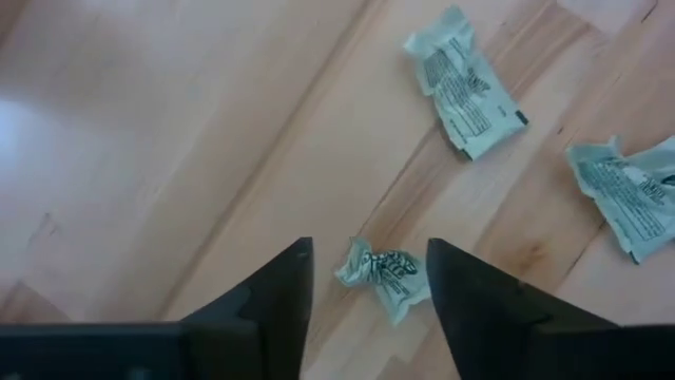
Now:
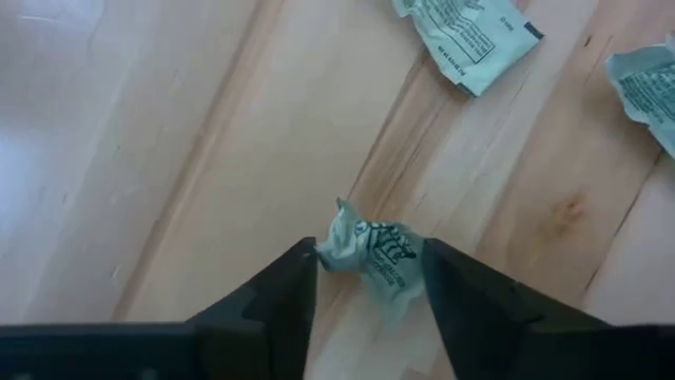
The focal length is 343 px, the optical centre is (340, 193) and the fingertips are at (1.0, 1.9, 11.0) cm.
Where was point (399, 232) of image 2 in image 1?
[399, 257]
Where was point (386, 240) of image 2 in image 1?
[390, 262]
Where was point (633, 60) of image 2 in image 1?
[586, 152]
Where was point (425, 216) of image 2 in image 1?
[421, 246]
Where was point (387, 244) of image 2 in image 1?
[392, 265]
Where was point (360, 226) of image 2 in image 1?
[365, 257]
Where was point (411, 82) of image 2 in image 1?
[425, 144]
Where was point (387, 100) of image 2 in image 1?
[404, 155]
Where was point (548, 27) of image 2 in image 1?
[534, 117]
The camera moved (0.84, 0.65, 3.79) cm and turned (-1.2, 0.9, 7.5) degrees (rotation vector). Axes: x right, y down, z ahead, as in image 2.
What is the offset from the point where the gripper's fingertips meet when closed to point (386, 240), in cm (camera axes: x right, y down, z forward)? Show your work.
Same point in image 1: (390, 262)
Lens distortion: small
Corrected for the turn = (390, 262) rotated by (1.2, -0.9, -7.5) degrees = (392, 248)
Parallax in y = 248 - 240 = 8 px, too small to triangulate
Estimated depth ≈ 10.4 cm
Right of the camera = (x - centre x) * depth / focal length = (386 - 340) * 10.4 / 343 = 1.4 cm
Down from the camera = (y - centre y) * depth / focal length = (240 - 193) * 10.4 / 343 = 1.4 cm
Offset = (right, down, depth) - fingertips = (1.4, 1.4, 10.4) - (1.0, 1.9, 11.0) = (0.4, -0.5, -0.6) cm
Would closing now pinch that exact spot? yes
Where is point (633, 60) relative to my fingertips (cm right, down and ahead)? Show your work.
Same point in image 1: (586, 152)
Lens distortion: small
Corrected for the turn = (586, 152) rotated by (1.2, -0.9, -7.5) degrees = (571, 114)
Parallax in x = 571 - 633 = -62 px
Pixels from centre = 571 - 340 = 231 px
Depth = (focal length * move right - pixels from centre * move ahead) / parallax = (343 * 0.84 - 231 * 3.79) / (-62) = (288.12 - 875.49) / (-62) = -587.37 / (-62) = 9.5 cm
Right of the camera = (x - centre x) * depth / focal length = (633 - 340) * 9.5 / 343 = 8.1 cm
Down from the camera = (y - centre y) * depth / focal length = (60 - 193) * 9.5 / 343 = -3.7 cm
Offset = (right, down, depth) - fingertips = (8.1, -3.7, 9.5) - (1.0, 1.9, 11.0) = (7.1, -5.6, -1.5) cm
Would closing now pinch that exact spot? no
